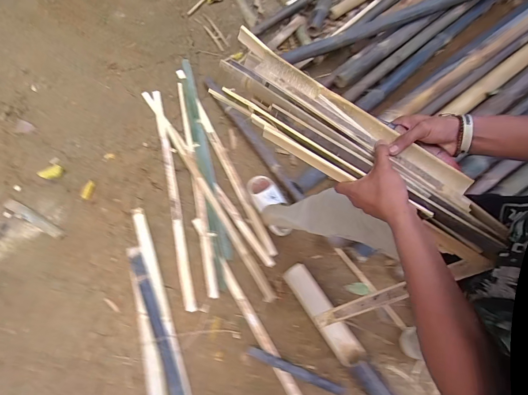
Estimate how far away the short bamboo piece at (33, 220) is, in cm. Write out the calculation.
Opposite edges: (5, 202), (63, 235)
True size ≈ 29.5 cm
Size in the image = √((63 − 5)² + (235 − 202)²) = 67 px
Focal length ≈ 290 px
Depth = focal length × true size / size in the image = 290 × 29.5 / 67 = 127.7 cm
